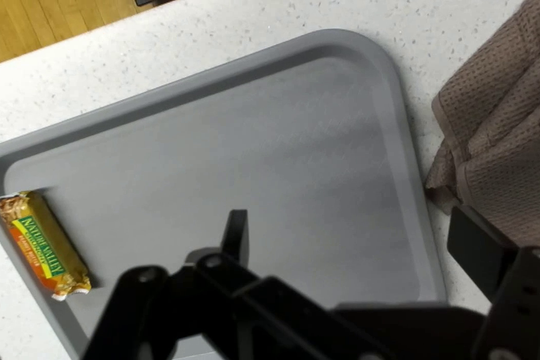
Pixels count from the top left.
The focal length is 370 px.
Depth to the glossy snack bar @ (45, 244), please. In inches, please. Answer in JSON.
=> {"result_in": 14.4}
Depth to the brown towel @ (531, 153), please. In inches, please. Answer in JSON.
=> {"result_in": 10.9}
